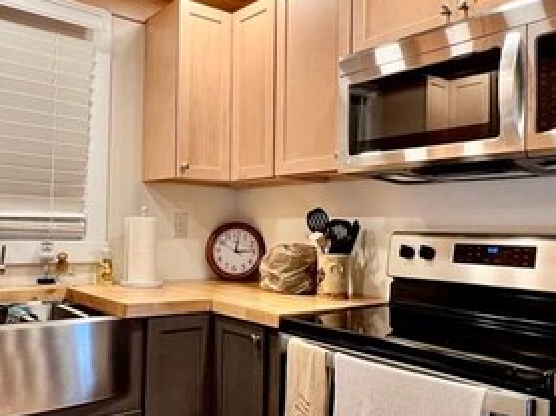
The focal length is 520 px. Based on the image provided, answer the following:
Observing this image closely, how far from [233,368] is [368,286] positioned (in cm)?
68

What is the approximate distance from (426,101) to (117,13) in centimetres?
156

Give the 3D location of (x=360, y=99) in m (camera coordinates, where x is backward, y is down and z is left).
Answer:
(-1.84, -0.36, -0.26)

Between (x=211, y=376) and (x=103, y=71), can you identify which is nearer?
(x=211, y=376)

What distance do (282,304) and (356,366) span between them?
0.53 metres

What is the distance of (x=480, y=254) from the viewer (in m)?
1.79

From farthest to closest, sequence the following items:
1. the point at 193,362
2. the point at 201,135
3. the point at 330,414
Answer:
the point at 201,135 > the point at 193,362 > the point at 330,414

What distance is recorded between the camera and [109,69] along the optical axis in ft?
7.90

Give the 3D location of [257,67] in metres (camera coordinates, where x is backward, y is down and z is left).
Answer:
(-2.29, -0.60, 0.10)

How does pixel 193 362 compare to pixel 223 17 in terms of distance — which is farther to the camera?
pixel 223 17

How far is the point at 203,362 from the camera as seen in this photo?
1.93 metres

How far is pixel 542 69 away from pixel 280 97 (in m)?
1.00

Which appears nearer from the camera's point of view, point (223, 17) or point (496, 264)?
point (496, 264)

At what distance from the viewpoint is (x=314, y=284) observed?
2.25 metres

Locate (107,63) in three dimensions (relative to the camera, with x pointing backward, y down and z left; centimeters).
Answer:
(-240, -67, 81)

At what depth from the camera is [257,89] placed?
228 cm

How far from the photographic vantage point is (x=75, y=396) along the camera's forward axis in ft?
5.33

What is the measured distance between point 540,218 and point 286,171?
90 centimetres

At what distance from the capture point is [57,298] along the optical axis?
81.2 inches

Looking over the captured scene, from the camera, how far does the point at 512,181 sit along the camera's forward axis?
185cm

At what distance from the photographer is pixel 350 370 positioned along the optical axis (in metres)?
1.42

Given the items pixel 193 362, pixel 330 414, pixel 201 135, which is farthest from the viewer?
pixel 201 135

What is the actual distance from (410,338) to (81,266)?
4.93ft
